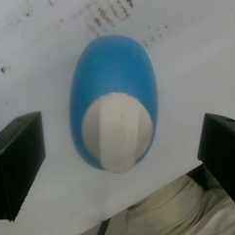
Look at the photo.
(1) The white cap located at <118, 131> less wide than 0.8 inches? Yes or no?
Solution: No
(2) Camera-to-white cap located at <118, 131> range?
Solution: About 3.6 inches
